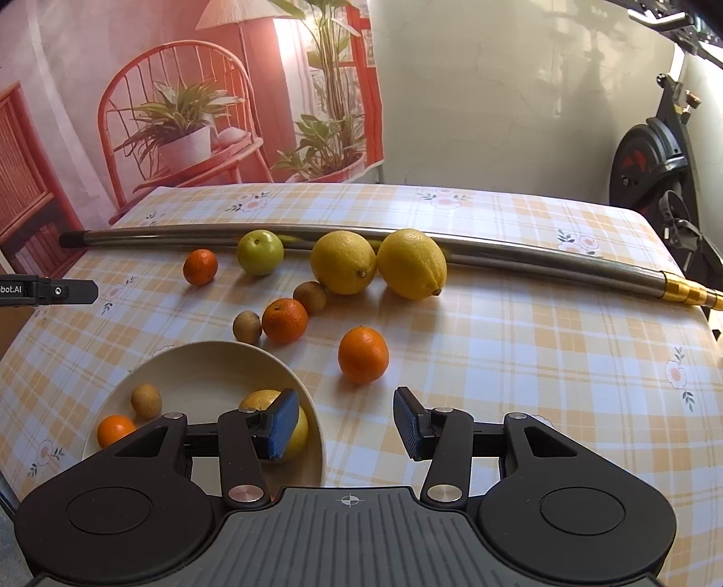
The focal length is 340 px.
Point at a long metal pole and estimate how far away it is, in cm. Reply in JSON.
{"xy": [542, 259], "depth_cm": 27.7}
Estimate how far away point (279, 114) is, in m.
0.826
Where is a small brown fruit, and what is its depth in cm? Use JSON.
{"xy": [146, 400], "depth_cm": 22.3}
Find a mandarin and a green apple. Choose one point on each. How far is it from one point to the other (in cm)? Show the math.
Mandarin: pixel (363, 355), depth ≈ 22.9 cm
Green apple: pixel (260, 252), depth ≈ 31.7 cm
Offset across the image ≈ 13.0 cm
Depth offset = 31.7 - 22.9 = 8.8 cm
Total distance = sqrt(offset across the image^2 + depth offset^2) = sqrt(13.0^2 + 8.8^2) = 15.7 cm
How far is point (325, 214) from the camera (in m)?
0.414
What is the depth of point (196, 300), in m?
0.334
